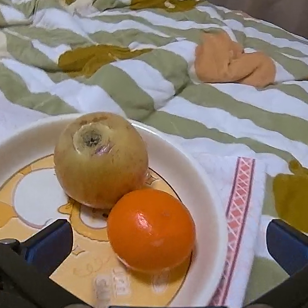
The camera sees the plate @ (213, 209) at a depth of 8.6 in.
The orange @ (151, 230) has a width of 2.1 in.
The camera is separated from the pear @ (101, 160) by 7.9 in.
